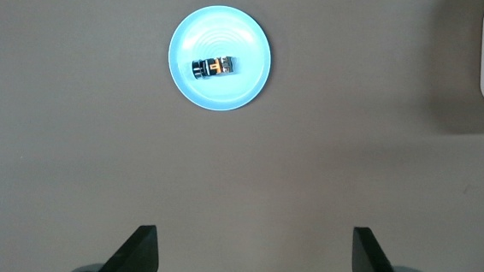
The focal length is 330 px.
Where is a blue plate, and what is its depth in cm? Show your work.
Location: (214, 31)
Edges: (219, 6), (219, 109)
Apparent size = 109 - 6 = 103 px
Physical size ≈ 18.3 cm
Depth = focal length · physical size / apparent size = 330 · 18.3 / 103 = 58.6 cm
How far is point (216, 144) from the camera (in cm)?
63.7
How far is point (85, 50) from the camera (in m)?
0.619
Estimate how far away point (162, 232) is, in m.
0.677
